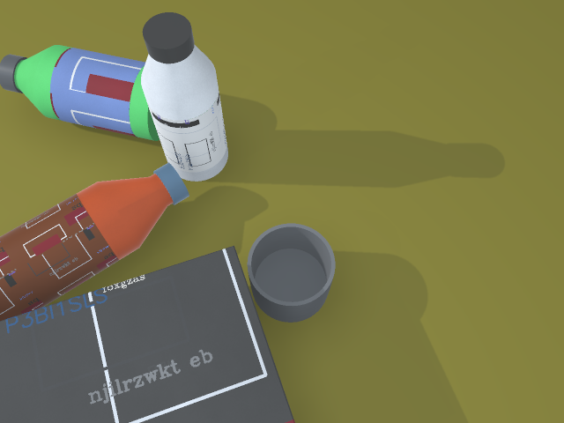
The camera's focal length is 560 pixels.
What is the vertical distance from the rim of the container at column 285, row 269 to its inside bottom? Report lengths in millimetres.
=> ~38mm
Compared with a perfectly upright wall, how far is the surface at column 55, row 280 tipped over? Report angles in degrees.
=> ~25°
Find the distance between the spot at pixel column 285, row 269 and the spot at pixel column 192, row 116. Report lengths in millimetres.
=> ~131mm
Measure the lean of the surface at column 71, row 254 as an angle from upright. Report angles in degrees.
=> ~47°
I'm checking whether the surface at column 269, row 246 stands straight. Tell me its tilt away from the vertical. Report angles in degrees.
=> ~1°
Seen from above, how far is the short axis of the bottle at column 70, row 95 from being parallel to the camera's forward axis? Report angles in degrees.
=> ~14°
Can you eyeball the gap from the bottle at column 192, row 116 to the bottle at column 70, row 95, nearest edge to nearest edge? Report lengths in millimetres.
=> ~7mm
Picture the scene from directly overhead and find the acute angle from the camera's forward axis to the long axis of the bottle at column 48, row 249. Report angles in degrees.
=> ~54°
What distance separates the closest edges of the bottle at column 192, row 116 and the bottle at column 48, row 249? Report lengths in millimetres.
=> ~7mm
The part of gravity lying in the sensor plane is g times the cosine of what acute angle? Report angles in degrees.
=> ~64°
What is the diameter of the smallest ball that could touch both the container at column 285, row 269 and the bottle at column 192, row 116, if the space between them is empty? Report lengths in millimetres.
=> ~82mm
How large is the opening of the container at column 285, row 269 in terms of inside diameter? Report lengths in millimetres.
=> ~55mm
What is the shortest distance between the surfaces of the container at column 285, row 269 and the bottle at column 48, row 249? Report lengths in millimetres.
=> ~69mm
